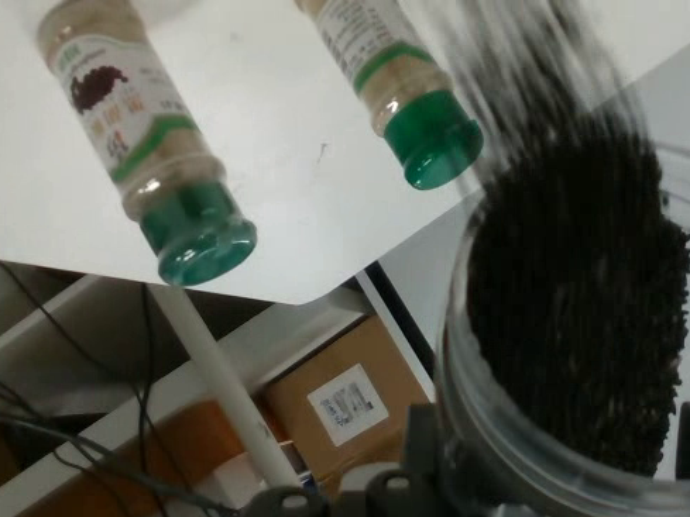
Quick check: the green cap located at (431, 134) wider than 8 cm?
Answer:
no
